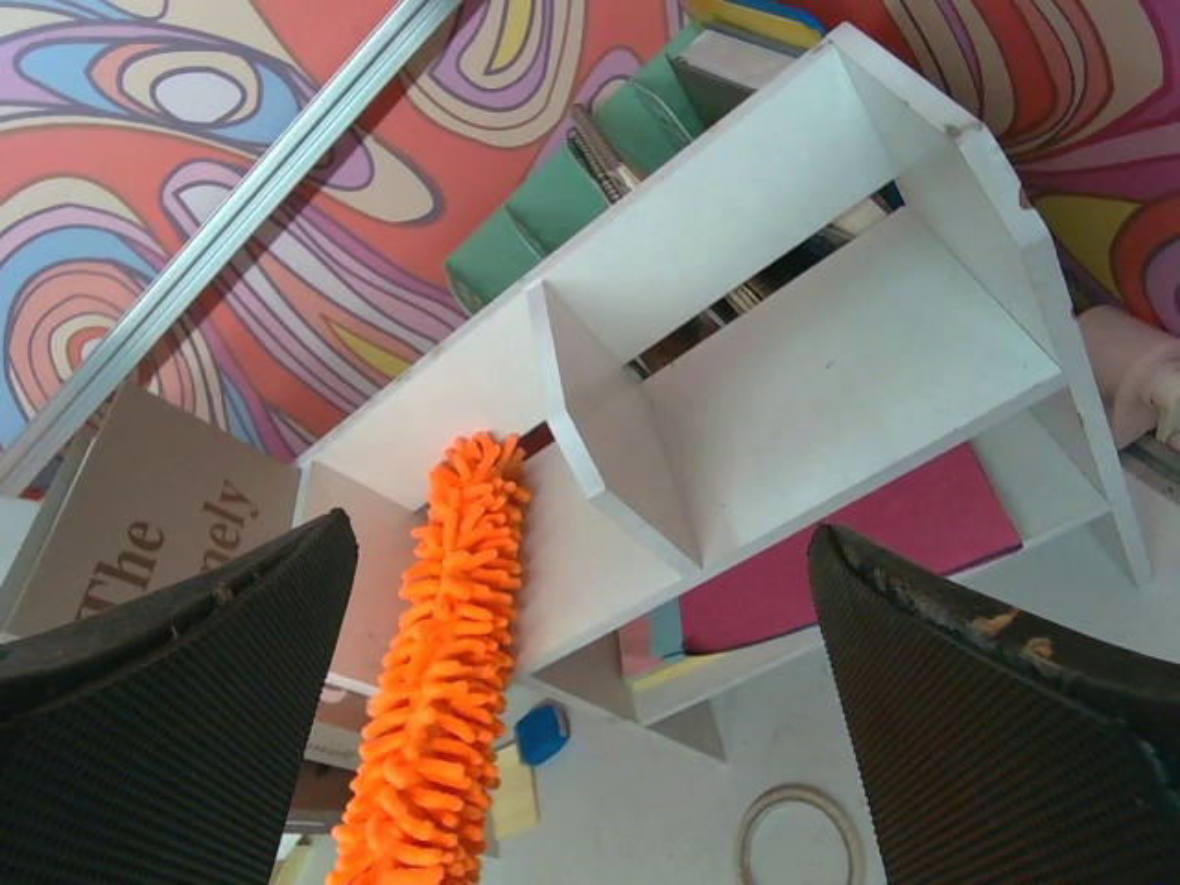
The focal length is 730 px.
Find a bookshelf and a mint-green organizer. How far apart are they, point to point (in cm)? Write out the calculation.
Bookshelf: at (928, 340), depth ~ 35.3 cm
Mint-green organizer: at (559, 198), depth ~ 69.3 cm
Offset across the image ~ 26.8 cm
Depth offset = 69.3 - 35.3 = 34.0 cm
Total distance = sqrt(offset across the image**2 + depth offset**2) = sqrt(26.8**2 + 34.0**2) = 43.3 cm
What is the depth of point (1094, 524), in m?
0.49
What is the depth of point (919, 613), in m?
0.10
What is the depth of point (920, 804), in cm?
10.1
